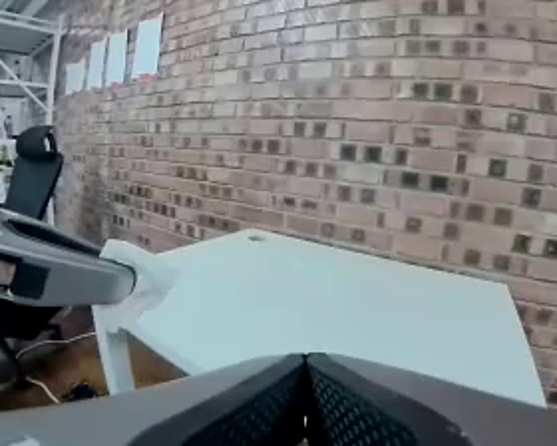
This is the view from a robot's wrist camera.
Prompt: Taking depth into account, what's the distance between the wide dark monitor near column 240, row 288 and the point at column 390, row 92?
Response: There isn't a wide dark monitor in this view.

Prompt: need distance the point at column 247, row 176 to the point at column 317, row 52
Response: approx. 47.1 cm

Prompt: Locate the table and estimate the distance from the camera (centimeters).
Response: column 321, row 301, 55.7 cm

